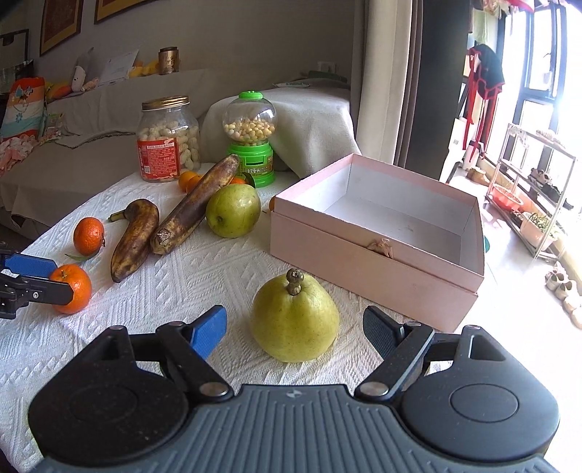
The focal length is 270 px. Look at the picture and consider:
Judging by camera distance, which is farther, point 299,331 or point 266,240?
point 266,240

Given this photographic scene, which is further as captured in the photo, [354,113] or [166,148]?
[354,113]

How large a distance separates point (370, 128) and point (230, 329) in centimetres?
51.5

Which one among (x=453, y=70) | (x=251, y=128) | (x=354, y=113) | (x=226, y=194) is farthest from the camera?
(x=453, y=70)

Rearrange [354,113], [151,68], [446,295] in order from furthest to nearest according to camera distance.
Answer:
[151,68]
[354,113]
[446,295]

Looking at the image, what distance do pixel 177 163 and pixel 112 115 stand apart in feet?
3.780

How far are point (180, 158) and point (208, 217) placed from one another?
7.95 inches

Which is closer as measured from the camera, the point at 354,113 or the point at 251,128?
the point at 251,128

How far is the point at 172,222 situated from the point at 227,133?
0.614 ft

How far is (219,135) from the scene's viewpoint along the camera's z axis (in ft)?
1.478

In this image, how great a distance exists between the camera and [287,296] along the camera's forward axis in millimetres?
158

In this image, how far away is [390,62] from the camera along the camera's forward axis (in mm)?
453

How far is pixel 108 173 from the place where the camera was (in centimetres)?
67.1

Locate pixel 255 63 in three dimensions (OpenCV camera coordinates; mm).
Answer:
(-176, -845, 1048)

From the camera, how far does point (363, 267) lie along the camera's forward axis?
224mm

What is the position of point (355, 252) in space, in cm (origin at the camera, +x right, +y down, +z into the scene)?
(5.1, 0.6, 22.1)

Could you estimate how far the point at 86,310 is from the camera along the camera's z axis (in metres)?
0.193

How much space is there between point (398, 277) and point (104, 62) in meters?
1.991

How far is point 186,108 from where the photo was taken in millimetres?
398

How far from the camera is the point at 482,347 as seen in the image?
0.233ft

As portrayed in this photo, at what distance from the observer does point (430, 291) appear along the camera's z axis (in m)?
0.199

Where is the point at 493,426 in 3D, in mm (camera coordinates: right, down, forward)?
(41, 37, 35)

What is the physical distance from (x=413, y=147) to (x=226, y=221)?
85.5 cm
